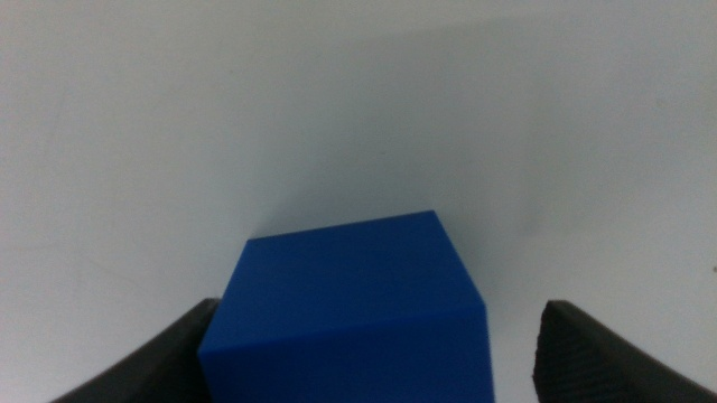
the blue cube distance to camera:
0.095 meters.
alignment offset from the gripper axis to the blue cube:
Left by 0.008 meters; up by 0.016 meters.
